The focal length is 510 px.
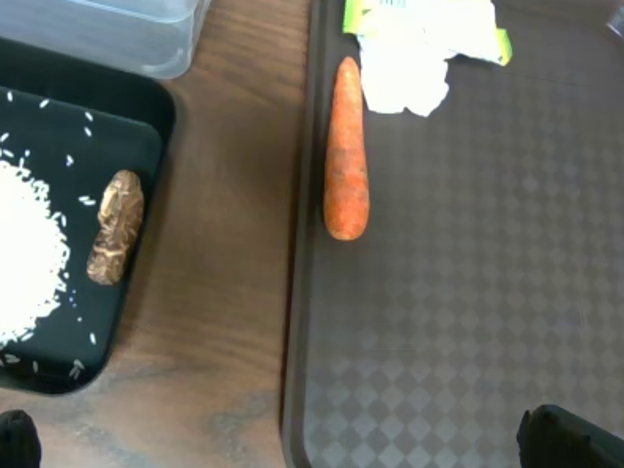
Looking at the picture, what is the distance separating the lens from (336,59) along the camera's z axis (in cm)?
38.3

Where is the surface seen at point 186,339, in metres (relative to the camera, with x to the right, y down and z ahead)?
(-0.075, 0.063, 0.299)

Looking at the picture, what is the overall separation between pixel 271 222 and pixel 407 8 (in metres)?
0.181

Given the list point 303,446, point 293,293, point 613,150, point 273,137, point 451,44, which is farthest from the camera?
point 613,150

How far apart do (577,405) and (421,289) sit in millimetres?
131

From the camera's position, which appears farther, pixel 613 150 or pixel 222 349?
pixel 613 150

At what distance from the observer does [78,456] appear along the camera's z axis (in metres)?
0.266

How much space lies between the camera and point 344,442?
302mm

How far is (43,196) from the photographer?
30.3 cm

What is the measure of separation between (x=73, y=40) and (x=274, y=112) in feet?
0.452

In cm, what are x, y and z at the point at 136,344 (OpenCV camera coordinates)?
(-10.3, 6.5, 29.1)

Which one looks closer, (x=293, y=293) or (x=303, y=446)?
(x=303, y=446)

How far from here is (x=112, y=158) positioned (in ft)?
1.050

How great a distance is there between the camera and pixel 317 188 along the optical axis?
34.6cm

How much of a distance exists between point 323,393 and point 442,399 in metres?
0.077

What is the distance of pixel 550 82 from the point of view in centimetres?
42.6

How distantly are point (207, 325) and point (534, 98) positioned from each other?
30.9 centimetres

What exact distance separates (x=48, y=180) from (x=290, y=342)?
180 mm

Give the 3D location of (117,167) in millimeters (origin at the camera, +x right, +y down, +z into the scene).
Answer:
(-124, -42, 319)

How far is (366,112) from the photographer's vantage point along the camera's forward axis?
375mm

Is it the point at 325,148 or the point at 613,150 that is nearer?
the point at 325,148

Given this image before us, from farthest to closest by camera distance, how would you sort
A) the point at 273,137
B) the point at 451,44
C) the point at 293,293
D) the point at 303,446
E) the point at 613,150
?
the point at 613,150 > the point at 451,44 > the point at 273,137 > the point at 293,293 > the point at 303,446

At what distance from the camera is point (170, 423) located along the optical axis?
0.928 feet
